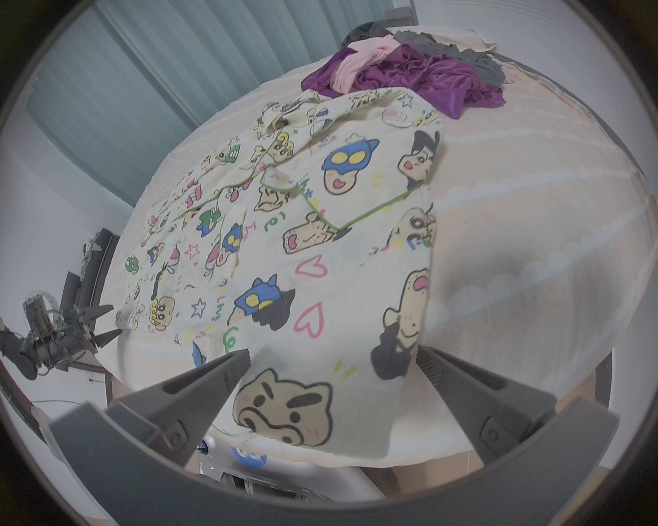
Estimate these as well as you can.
Q: Which sits closer to the camera, point <171, 184> or point <425, 302>, in this frame? Answer in JSON.
A: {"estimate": "point <425, 302>"}
Q: I need to know: is point <256, 273> nearer the camera than point <457, 318> is? Answer in JSON.
A: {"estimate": false}
Q: How far away from the viewer does point <441, 329> sit in cm? Answer in JSON.
A: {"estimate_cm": 9.0}
Q: Point <415, 283> and point <197, 198>: which of them is farther from the lens? Answer in JSON.
A: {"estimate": "point <197, 198>"}
Q: Find the distance between point <441, 329> and point <415, 283>. Use cm. Answer in JSON.
A: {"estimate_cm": 3.2}
Q: Work out how far point <197, 198> is from point <256, 273>. Use cm. Answer in JSON.
A: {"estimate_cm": 22.6}
Q: What distance is there between point <425, 302> and point <457, 318> in cm? Answer in JSON.
A: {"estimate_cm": 2.2}
